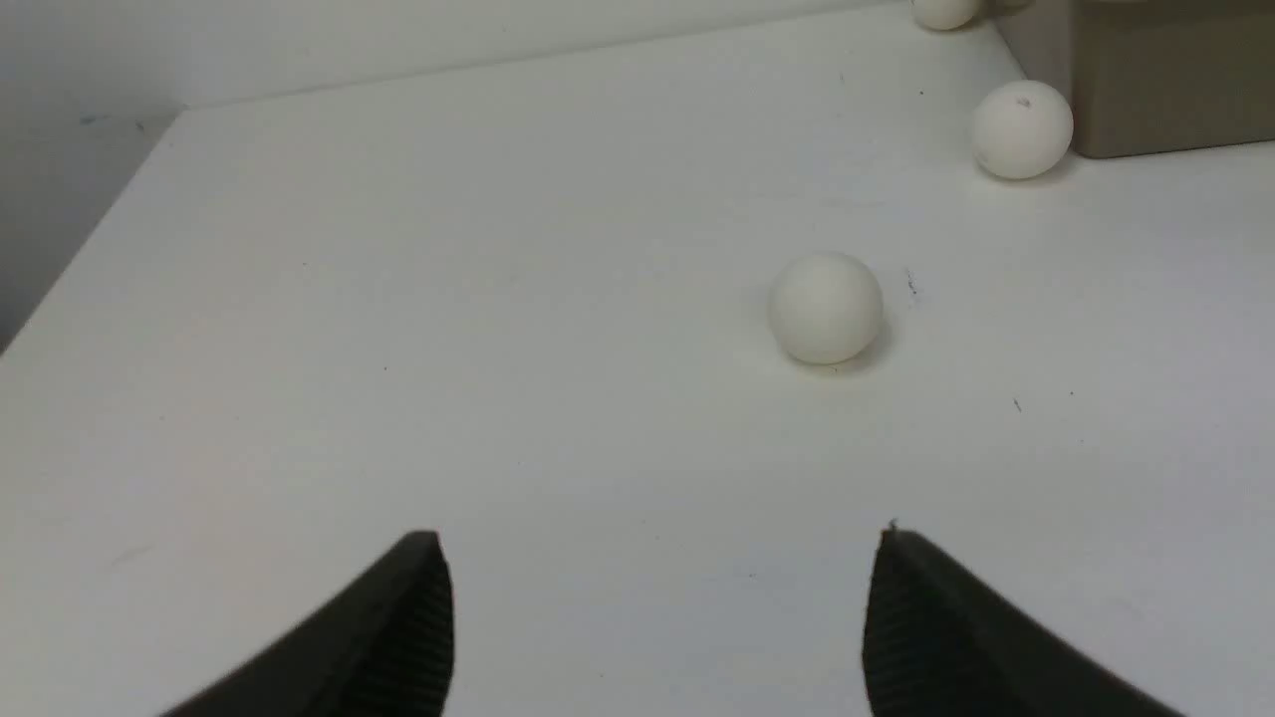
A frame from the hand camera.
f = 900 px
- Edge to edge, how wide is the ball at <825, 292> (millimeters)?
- 39 mm
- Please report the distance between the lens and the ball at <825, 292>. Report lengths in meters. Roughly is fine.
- 0.31 m
